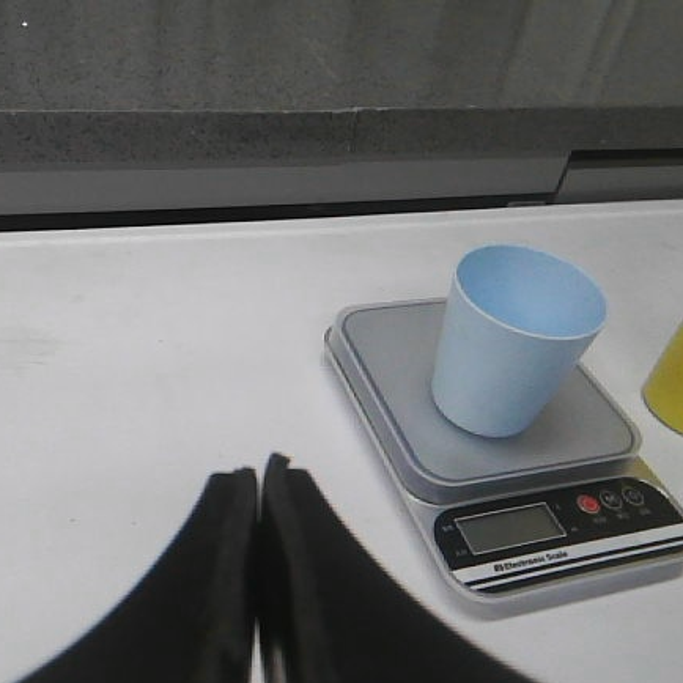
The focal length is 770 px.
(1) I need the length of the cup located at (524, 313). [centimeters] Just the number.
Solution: 10.0
